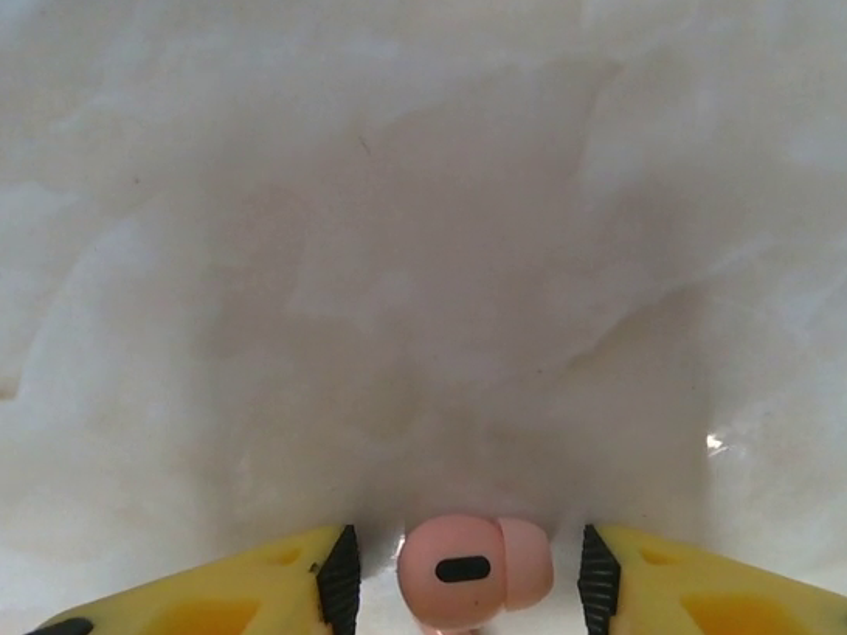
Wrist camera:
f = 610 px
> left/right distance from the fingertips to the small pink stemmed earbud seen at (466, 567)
Left by 0.001 metres
